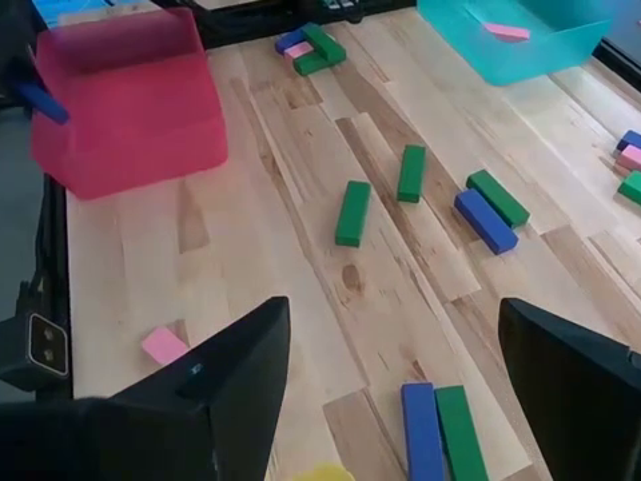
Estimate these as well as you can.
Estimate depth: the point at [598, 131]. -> 50.6 centimeters.
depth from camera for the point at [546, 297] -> 38.5 centimeters.
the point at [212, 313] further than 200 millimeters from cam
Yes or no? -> Yes.
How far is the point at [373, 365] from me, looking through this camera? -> 36.3 centimeters.
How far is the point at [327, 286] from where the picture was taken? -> 41.1 centimeters.
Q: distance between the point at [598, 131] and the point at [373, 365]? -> 41.3 centimeters.
